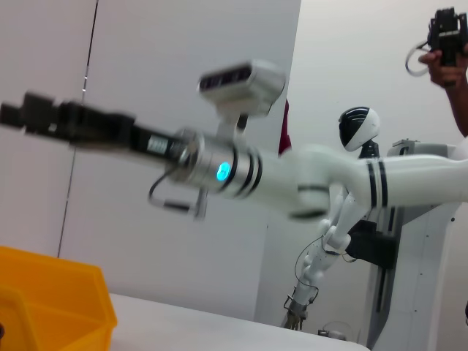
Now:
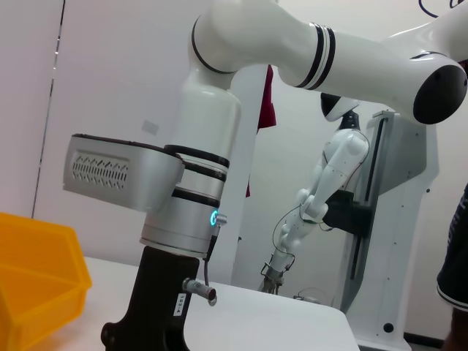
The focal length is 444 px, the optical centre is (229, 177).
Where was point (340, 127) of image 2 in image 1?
[360, 157]
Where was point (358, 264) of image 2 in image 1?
[384, 296]
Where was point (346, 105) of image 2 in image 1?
[366, 135]
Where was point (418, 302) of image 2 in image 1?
[448, 335]
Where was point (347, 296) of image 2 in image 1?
[374, 330]
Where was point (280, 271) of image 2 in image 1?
[303, 304]
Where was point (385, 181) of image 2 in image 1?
[409, 211]
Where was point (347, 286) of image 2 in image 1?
[374, 319]
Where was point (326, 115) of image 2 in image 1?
[345, 145]
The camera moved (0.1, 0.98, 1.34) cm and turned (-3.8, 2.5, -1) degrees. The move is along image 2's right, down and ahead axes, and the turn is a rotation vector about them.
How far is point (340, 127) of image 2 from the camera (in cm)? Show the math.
Match in image 1: (360, 157)
Lens distortion: small
With the camera's turn undone = (360, 157) rotated by (3.8, -2.5, 1) degrees = (340, 130)
Shift in y = 130 - 127 = 3 px, too small to triangulate
Depth by eye ≈ 208.5 cm
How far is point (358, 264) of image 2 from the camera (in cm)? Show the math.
Match in image 1: (384, 296)
Lens distortion: small
With the camera's turn undone = (384, 296) rotated by (3.8, -2.5, 1) degrees = (359, 266)
Shift in y = 266 - 264 = 2 px, too small to triangulate
Depth by eye ≈ 204.2 cm
